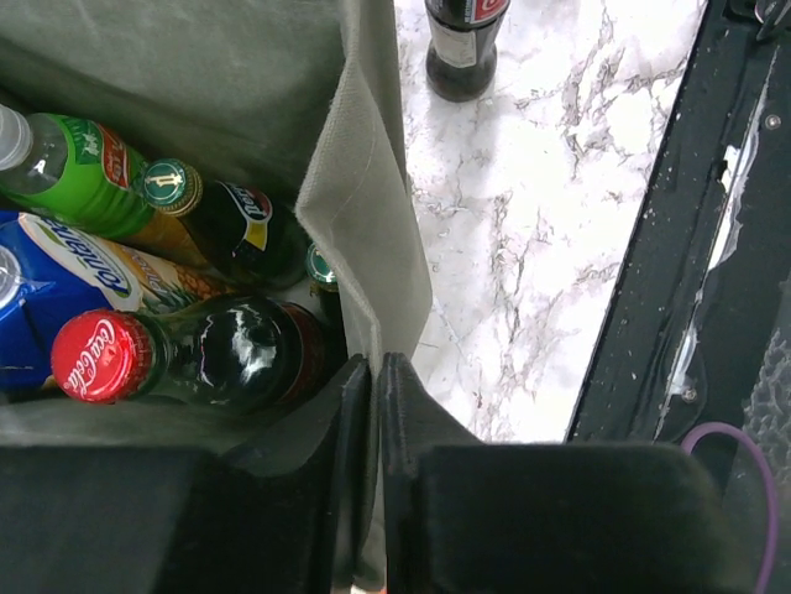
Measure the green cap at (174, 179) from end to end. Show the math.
Real size ≈ 2.6 cm
Opposite edges: (160, 209), (183, 164)
Size in the image = √((183 - 160)² + (209 - 164)²) = 51 px
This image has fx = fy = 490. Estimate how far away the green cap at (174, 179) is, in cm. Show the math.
Distance = focal length · real size / size in the image = 490 · 2.6 / 51 = 25.0 cm
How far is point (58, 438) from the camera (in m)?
0.199
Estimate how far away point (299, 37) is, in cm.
19.5
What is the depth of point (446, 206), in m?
0.423
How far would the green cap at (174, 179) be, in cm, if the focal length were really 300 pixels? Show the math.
Distance = focal length · real size / size in the image = 300 · 2.6 / 51 = 15.3 cm
